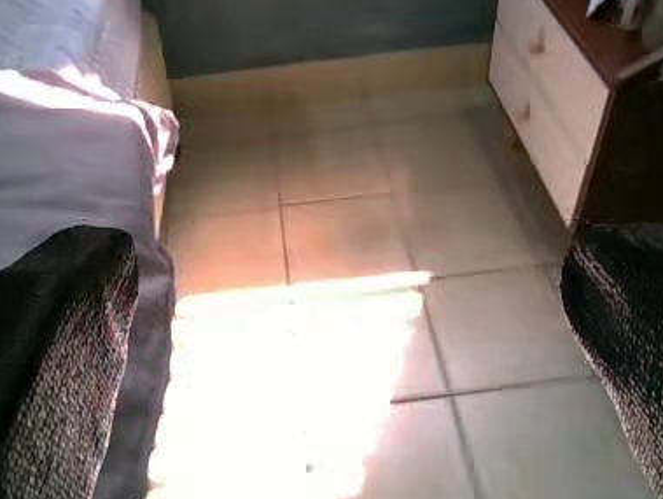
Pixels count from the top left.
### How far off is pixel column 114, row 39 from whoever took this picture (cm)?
It's 80.1cm away.

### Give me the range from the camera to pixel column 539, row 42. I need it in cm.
It's roughly 96.8cm from the lens.

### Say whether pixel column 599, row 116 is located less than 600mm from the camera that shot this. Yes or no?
No

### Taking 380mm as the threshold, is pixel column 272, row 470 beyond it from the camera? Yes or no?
Yes

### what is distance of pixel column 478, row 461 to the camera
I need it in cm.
It's about 88.2cm away.

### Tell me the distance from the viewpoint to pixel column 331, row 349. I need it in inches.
That's 39.0in.

